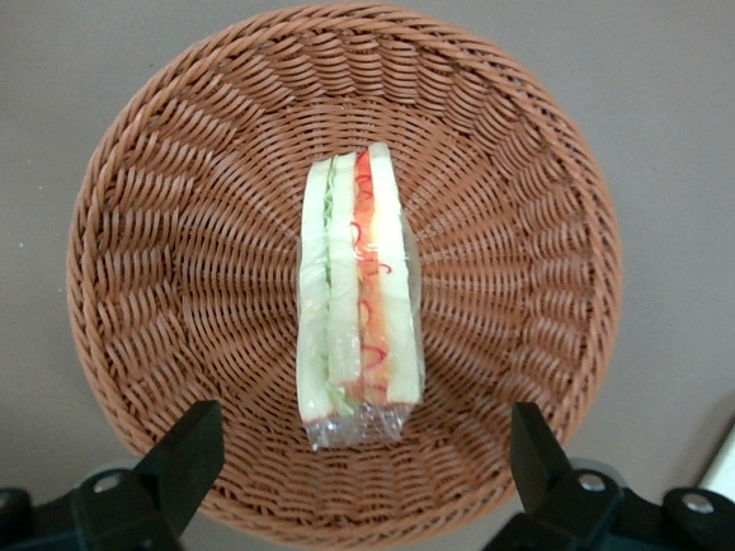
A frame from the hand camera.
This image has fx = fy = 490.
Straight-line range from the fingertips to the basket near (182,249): 192 mm.
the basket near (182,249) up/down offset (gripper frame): Up: 31 mm.
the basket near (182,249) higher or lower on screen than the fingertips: Higher.
